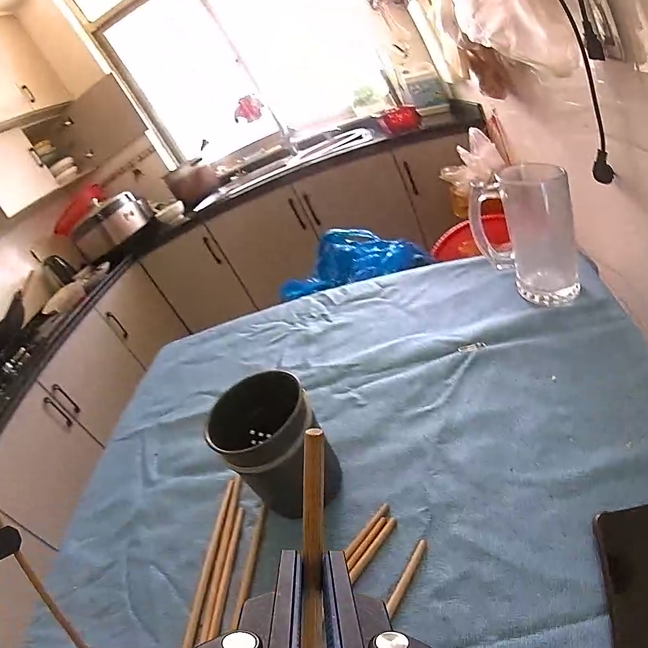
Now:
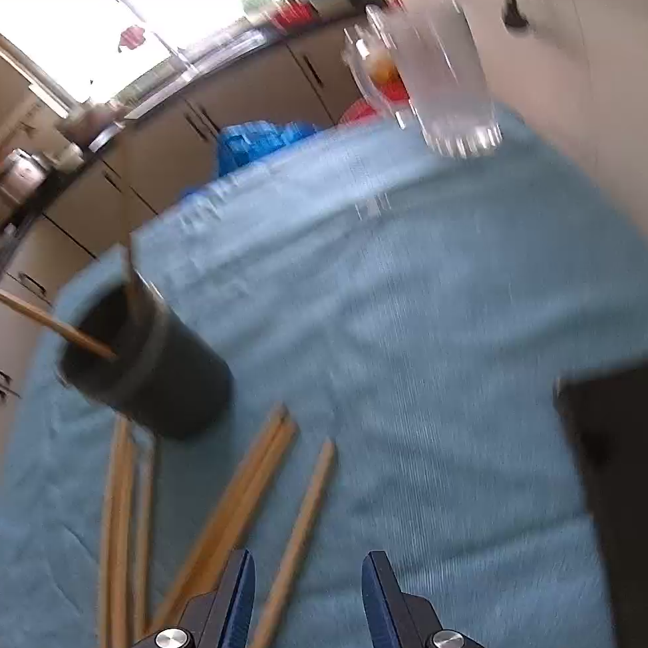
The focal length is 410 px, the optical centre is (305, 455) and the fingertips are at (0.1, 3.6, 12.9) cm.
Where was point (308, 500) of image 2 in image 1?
[400, 583]
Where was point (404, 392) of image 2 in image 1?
[483, 510]
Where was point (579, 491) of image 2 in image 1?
[602, 596]
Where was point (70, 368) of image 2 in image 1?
[220, 435]
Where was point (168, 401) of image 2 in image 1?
[292, 484]
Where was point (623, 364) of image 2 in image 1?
[647, 504]
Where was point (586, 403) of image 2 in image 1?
[611, 526]
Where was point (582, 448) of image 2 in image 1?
[606, 563]
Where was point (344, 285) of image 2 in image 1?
[442, 413]
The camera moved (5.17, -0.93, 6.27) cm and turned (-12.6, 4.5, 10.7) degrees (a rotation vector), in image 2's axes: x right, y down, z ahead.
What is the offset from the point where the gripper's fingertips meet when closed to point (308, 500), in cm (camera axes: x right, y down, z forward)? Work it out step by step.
Match in image 1: (400, 583)
Lens distortion: too large to triangulate
Estimated depth ≈ 22.4 cm
Right of the camera = (x - centre x) × depth / focal length = (308 - 305) × 22.4 / 410 = 0.2 cm
Down from the camera = (y - centre y) × depth / focal length = (500 - 455) × 22.4 / 410 = 2.5 cm
Offset = (right, down, depth) - fingertips = (0.2, 2.5, 22.4) - (0.1, 3.6, 12.9) = (0.1, -1.1, 9.5) cm
Would the fingertips close on that exact spot? no
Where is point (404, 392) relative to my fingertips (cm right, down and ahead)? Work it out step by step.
Match in image 1: (483, 510)
Lens distortion: too large to triangulate
Estimated depth ≈ 22.6 cm
Right of the camera ≈ 5.6 cm
Down from the camera ≈ -3.6 cm
Offset = (right, down, depth) - fingertips = (5.6, -3.6, 22.6) - (0.1, 3.6, 12.9) = (5.5, -7.2, 9.7) cm
Would the fingertips close on that exact spot? no
